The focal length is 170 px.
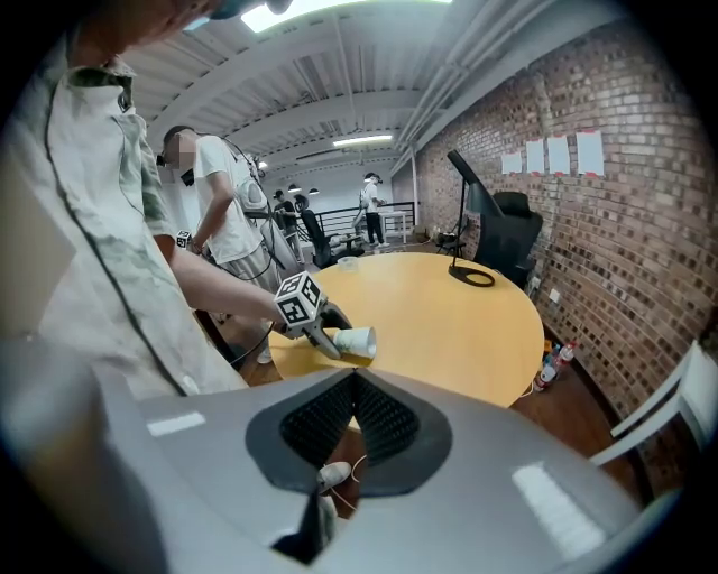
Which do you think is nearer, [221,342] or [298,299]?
[298,299]

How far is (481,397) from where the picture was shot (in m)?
0.242

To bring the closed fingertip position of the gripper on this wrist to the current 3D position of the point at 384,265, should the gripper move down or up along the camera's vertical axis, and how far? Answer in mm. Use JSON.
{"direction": "up", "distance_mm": 159}

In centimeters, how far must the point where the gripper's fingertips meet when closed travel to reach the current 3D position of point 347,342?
26.2

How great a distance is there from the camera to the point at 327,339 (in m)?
0.335

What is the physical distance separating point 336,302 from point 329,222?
4.492m

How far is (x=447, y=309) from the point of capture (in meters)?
0.498

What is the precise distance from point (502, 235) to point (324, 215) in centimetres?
449.1

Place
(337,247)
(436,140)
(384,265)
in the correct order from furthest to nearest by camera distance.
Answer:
1. (436,140)
2. (337,247)
3. (384,265)

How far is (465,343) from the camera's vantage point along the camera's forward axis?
368 millimetres

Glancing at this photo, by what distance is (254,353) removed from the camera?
52.55 inches

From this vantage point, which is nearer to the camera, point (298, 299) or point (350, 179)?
point (298, 299)

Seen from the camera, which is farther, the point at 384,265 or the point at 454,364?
the point at 384,265

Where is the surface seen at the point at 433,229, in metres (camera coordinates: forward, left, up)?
(3.540, -1.647, 1.248)

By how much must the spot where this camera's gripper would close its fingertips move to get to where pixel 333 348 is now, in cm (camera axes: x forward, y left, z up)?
(23.5, 4.9, -8.1)

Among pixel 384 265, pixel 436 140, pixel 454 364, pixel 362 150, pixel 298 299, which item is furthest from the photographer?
pixel 362 150

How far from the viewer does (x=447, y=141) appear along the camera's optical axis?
2130 mm

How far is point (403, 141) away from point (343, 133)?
1488 mm

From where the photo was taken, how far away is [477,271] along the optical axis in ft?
2.202

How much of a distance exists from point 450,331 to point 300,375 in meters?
0.393

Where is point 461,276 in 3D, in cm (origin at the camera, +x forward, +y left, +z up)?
(65.8, -43.0, 3.5)

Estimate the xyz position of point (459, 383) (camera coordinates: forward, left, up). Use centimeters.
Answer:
(28.1, -19.7, -19.8)

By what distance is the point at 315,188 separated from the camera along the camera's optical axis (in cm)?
464.7

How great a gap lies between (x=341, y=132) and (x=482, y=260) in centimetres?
434.0

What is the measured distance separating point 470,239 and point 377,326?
8.114ft

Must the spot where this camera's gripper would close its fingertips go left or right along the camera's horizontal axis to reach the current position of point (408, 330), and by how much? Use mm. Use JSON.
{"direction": "right", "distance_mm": 140}

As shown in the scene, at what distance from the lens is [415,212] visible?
4.280 m
